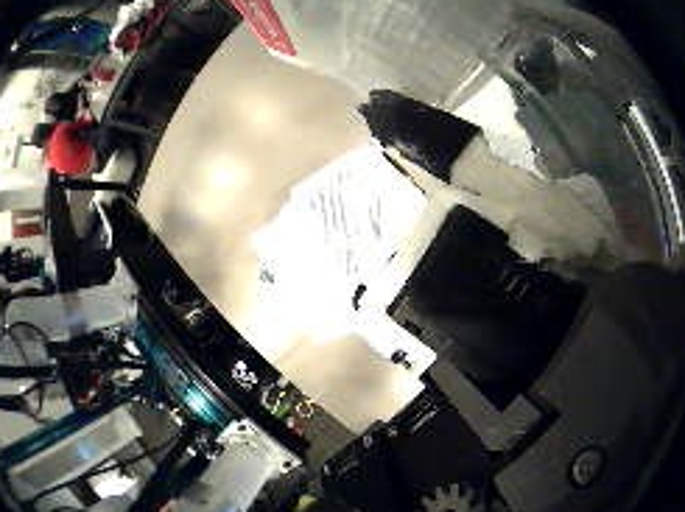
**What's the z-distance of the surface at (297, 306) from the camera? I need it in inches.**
The camera is separated from the surface at (297, 306) by 9.6 in.

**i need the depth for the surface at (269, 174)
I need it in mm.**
The z-distance from the camera to the surface at (269, 174) is 301 mm.

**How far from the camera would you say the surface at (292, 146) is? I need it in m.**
The distance between the lens and the surface at (292, 146) is 0.291 m.

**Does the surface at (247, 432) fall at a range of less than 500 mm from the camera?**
Yes.

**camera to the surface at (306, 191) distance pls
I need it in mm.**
The surface at (306, 191) has a depth from the camera of 215 mm.

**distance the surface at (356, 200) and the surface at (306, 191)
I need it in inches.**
The distance separating the surface at (356, 200) and the surface at (306, 191) is roughly 2.2 in.

